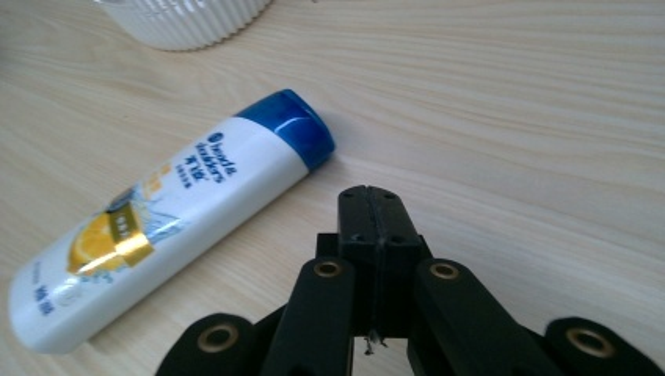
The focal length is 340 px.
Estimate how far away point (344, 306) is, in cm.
6.1
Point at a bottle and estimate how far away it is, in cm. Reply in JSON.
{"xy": [170, 216], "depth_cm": 15.7}
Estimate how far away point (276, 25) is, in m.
0.257
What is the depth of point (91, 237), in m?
0.159
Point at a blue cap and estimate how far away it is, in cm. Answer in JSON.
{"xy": [283, 113], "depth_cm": 17.0}
